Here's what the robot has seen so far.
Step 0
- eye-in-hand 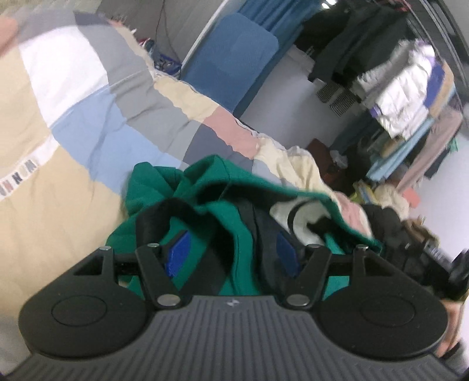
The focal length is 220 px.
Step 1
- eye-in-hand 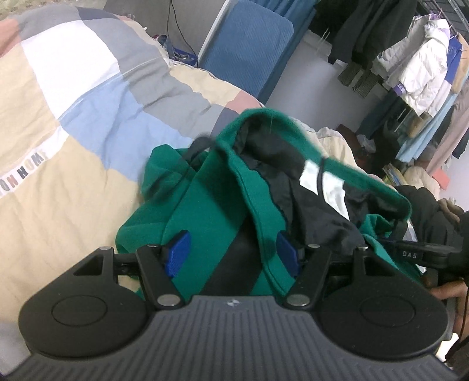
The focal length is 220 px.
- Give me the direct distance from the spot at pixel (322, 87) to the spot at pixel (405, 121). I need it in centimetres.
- roughly 103.1 cm
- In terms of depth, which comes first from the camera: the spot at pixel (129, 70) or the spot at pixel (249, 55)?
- That would be the spot at pixel (129, 70).
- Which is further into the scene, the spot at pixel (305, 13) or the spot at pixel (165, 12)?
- The spot at pixel (305, 13), I'd say.
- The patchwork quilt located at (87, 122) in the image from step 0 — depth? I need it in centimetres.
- The patchwork quilt located at (87, 122) in the image from step 0 sits about 31.2 cm away.
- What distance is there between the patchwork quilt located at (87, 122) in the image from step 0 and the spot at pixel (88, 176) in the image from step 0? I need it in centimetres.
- Straight line: 11.3 cm.
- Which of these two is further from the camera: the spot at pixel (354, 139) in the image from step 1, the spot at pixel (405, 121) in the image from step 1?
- The spot at pixel (354, 139) in the image from step 1 is deeper.
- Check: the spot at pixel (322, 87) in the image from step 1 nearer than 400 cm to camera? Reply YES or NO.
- YES.
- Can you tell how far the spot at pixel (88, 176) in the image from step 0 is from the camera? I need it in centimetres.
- It's about 27.4 cm away.
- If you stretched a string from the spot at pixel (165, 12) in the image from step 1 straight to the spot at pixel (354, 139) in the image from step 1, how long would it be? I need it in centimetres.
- It's about 202.6 cm.
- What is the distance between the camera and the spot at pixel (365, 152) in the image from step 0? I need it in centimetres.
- It's 181.5 cm away.
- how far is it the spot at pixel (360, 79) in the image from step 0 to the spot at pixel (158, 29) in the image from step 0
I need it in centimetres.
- It comes to 146.0 cm.
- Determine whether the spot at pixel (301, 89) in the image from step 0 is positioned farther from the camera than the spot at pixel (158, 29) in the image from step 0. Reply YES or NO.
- YES.
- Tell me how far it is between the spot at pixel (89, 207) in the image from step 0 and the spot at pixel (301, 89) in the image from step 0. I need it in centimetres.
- Best guess: 236.0 cm.
